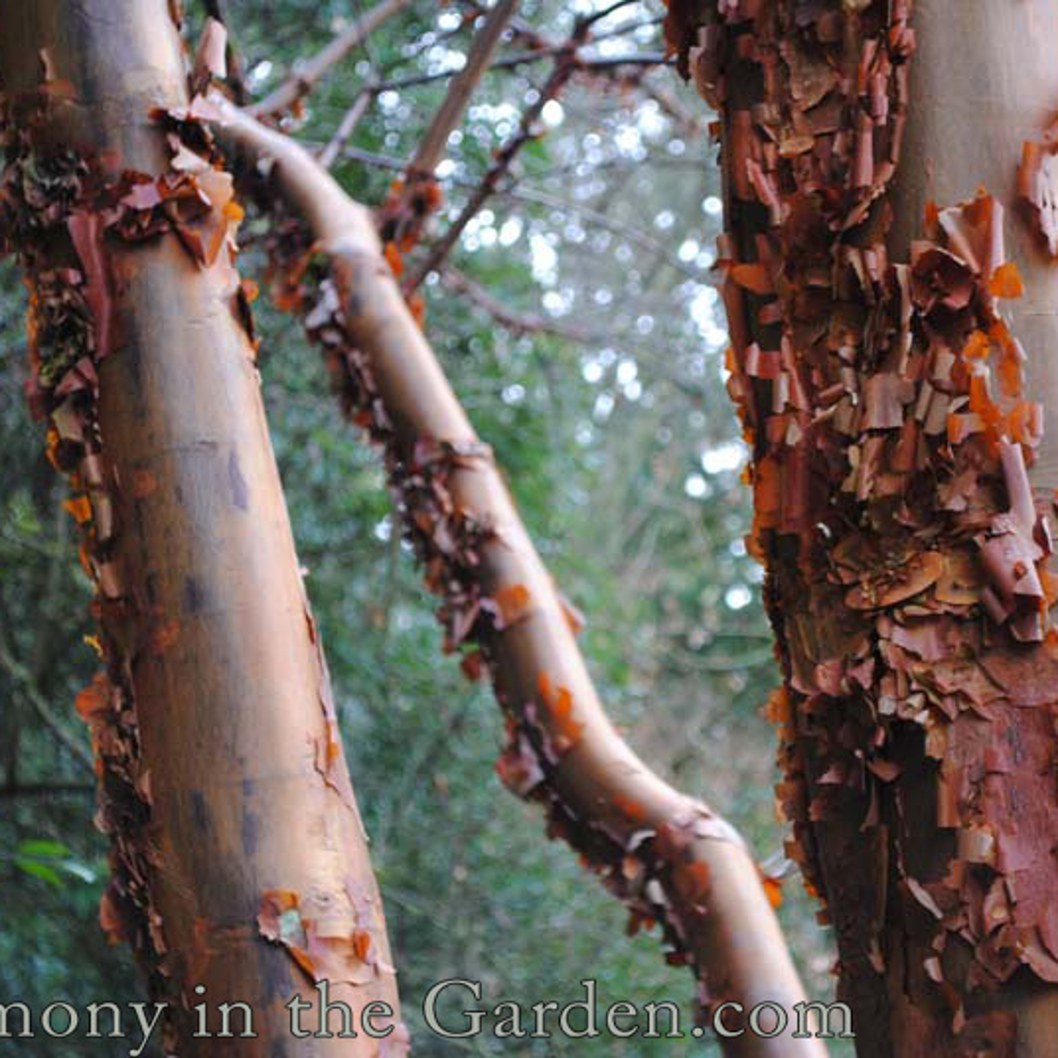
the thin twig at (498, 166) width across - 1.0 cm
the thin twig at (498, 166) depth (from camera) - 131.6 cm
